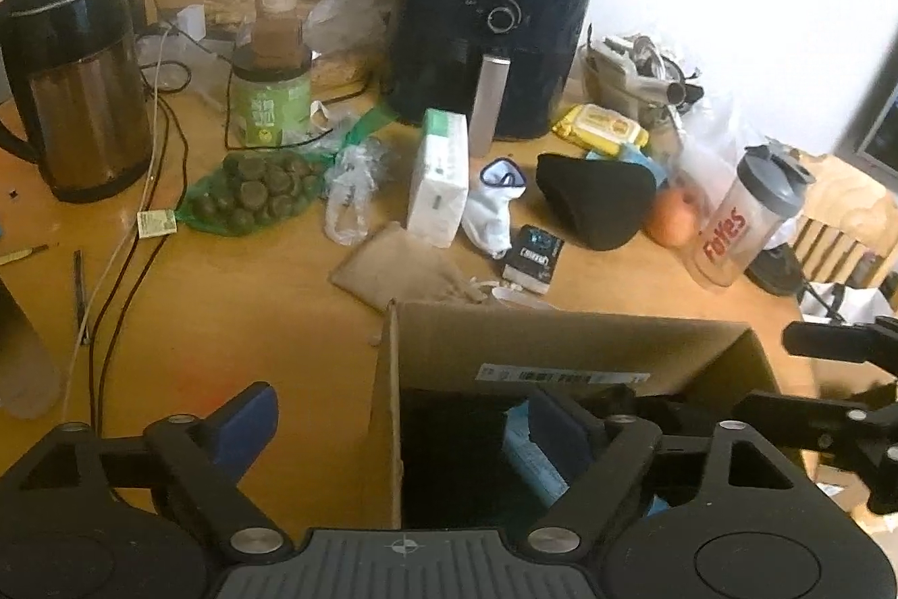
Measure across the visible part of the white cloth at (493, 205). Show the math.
Actual span ≈ 10.1 cm
Edges: (481, 250), (506, 158)
Apparent span = √((506 − 481)² + (250 − 158)²) = 95 px
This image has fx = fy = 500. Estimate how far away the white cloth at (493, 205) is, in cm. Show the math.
Depth = focal length × actual span / apparent span = 500 × 10.1 / 95 = 53.2 cm
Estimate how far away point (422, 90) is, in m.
0.62
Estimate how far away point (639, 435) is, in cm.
9.2
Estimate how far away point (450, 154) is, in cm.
49.4
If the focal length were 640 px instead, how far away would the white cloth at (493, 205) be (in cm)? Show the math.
Depth = focal length × actual span / apparent span = 640 × 10.1 / 95 = 68.0 cm
